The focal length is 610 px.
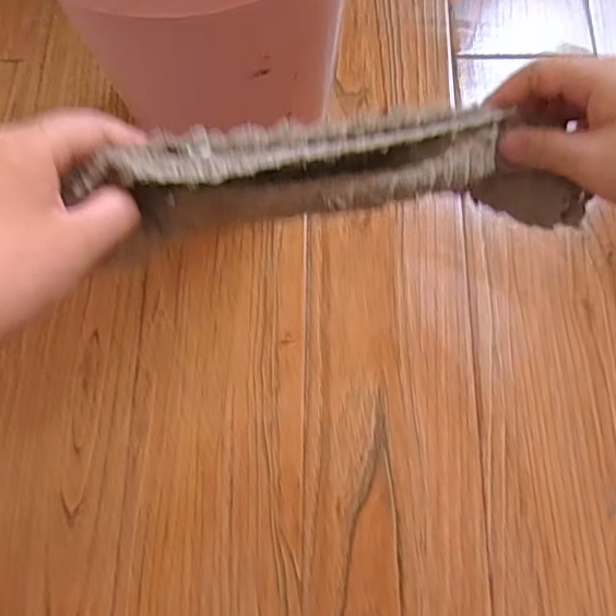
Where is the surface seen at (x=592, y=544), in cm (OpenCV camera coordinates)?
(23.3, 19.4, 50.0)

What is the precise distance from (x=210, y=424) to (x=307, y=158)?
31.3 centimetres

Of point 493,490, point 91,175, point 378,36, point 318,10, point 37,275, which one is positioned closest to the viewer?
point 37,275

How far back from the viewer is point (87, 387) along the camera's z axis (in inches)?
21.54

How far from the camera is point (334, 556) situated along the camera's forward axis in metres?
0.50

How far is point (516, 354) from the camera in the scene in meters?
0.55

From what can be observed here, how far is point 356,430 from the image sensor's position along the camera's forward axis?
532mm

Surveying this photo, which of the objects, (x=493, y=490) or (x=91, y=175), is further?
(x=493, y=490)

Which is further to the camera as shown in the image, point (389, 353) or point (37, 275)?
point (389, 353)

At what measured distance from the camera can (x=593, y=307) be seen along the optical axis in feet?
1.85

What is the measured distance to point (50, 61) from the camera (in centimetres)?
65.5

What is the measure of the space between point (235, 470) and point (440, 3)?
544 millimetres

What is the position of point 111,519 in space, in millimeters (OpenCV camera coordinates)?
(-164, 177, 512)

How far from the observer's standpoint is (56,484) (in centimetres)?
52.2

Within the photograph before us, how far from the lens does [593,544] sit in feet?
1.64

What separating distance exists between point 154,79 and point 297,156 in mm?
210

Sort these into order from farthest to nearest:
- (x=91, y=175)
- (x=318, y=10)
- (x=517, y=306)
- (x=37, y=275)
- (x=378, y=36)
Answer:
1. (x=378, y=36)
2. (x=517, y=306)
3. (x=318, y=10)
4. (x=91, y=175)
5. (x=37, y=275)

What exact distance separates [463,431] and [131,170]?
376mm

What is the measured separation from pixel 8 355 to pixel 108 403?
104mm

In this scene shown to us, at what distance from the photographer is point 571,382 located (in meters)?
0.54

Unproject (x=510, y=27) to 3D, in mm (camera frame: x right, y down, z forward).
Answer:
(220, -305, 664)

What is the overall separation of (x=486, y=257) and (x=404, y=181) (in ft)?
0.98
